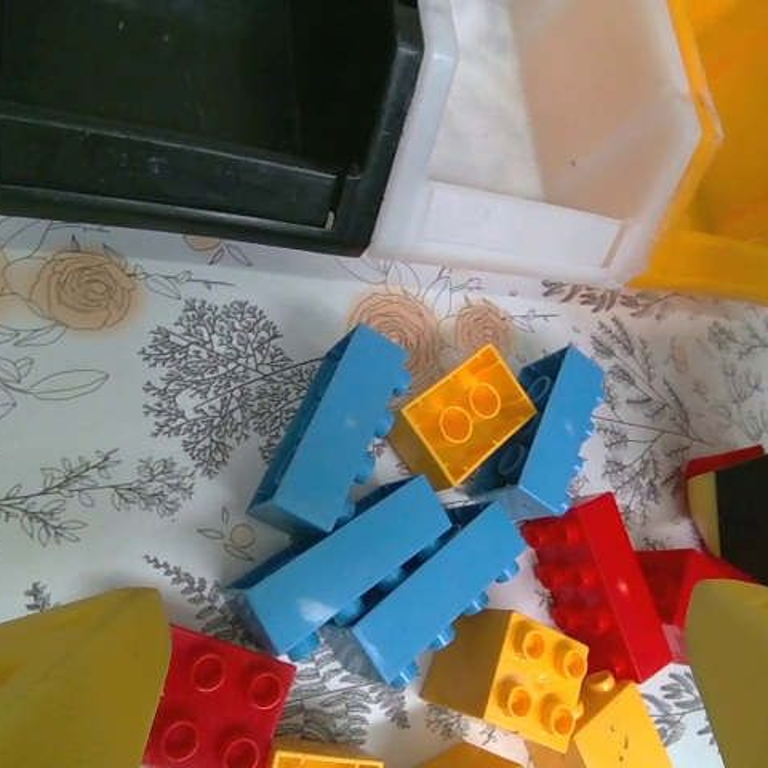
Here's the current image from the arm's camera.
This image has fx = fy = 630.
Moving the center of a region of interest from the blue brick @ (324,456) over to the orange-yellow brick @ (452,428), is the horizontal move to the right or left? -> right
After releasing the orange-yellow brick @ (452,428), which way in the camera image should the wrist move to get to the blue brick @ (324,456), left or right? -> left
